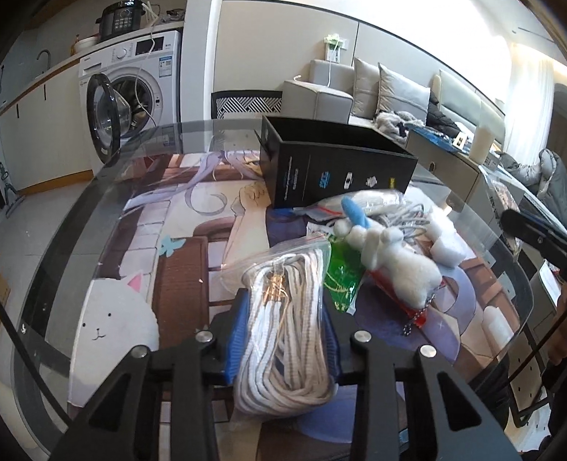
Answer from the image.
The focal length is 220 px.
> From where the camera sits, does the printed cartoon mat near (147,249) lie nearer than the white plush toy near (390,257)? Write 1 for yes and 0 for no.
0
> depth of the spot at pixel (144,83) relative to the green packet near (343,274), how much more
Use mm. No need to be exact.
619 mm
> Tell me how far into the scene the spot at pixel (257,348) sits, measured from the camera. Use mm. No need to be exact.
94 mm
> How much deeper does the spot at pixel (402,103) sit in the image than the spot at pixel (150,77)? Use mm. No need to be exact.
398 mm
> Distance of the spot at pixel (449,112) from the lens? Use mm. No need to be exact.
1493 mm
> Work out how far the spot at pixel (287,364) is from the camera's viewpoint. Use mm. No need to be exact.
90 mm
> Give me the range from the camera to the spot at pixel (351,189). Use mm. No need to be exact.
240 mm
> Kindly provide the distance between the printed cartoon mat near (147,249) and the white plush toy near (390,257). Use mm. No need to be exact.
200 mm
